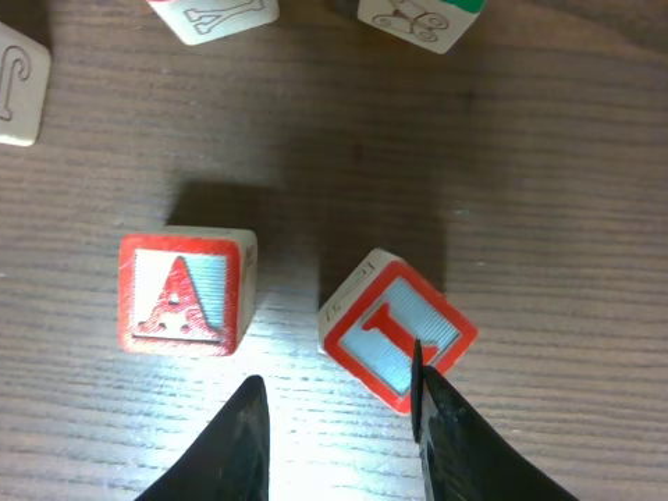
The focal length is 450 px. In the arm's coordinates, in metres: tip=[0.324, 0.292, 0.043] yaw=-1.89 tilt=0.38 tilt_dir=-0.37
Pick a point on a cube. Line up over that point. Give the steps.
Cube: at (188, 266)
Going straight down, the gripper lands at: (328, 348)
Gap right in the picture ≈ -0.035 m
Gap up in the picture ≈ 0.029 m
Picture right, in the arm's axes = (cos(yaw), sin(yaw)) = (cos(-1.89), sin(-1.89)) = (-0.314, -0.949)
Picture up, in the arm's axes = (-sin(yaw), cos(yaw)) = (0.949, -0.314)
Move = gap right × picture right + gap up × picture up = -0.035 × (-0.314, -0.949) + 0.029 × (0.949, -0.314) = (0.039, 0.024) m
Goal = tip + move = (0.324, 0.292) + (0.039, 0.024) = (0.363, 0.316) m
Length of the move = √(0.039² + 0.024²) = 0.046 m
Lined up to begin with (within 0.02 m)? 0.046 ≥ 0.02, so no
